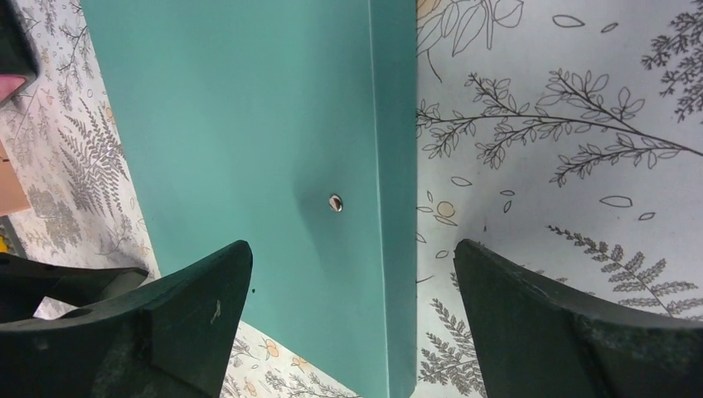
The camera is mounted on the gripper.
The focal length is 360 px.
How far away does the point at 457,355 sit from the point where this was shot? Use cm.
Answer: About 17.2 cm
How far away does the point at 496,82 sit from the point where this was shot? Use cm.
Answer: About 12.4 cm
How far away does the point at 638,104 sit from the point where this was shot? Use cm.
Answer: About 10.5 cm
